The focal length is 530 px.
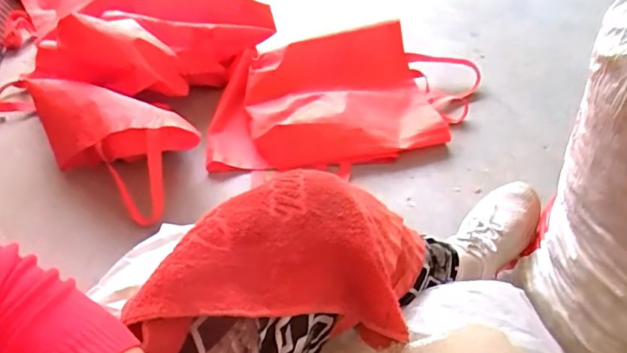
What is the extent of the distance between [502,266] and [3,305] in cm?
61.7

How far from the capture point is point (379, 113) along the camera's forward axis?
1092mm

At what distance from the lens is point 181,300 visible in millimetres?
368

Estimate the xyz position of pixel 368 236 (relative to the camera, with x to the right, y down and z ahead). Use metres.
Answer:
(0.042, 0.047, 0.413)

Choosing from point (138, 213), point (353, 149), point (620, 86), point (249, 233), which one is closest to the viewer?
point (249, 233)

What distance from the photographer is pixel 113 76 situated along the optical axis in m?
1.10

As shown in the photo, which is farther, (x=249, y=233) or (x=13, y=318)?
(x=249, y=233)

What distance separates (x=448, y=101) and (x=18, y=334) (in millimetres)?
1026

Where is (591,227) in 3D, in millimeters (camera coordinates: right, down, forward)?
(319, 59, 610)

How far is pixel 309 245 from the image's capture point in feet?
1.32

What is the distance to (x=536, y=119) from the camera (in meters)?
1.14

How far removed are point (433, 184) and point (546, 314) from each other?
361mm

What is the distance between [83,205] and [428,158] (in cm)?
67.9

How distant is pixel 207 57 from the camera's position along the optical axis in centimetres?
112.6

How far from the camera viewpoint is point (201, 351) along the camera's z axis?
1.256 feet

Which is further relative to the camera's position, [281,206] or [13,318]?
[281,206]

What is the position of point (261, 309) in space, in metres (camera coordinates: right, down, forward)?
(-0.038, 0.096, 0.381)

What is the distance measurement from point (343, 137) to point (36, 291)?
2.566ft

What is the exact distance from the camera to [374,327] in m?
0.42

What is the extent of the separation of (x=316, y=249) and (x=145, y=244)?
402 mm

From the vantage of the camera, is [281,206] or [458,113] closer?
[281,206]

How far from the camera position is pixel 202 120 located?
3.784 ft

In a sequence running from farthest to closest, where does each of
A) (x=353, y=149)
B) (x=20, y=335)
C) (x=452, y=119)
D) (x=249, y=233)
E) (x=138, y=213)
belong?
1. (x=452, y=119)
2. (x=353, y=149)
3. (x=138, y=213)
4. (x=249, y=233)
5. (x=20, y=335)
